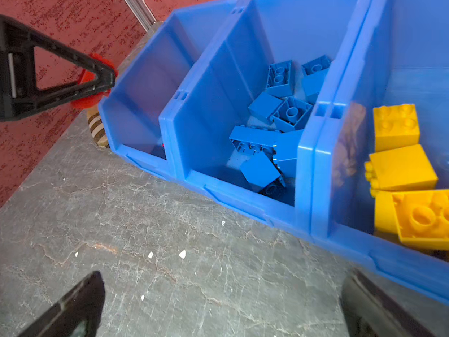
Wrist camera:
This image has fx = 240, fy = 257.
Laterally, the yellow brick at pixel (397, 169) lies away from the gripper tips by 6 inches right.
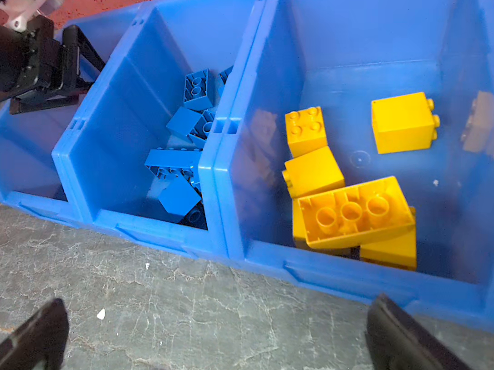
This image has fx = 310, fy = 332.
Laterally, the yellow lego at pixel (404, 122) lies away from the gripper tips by 6 inches right.
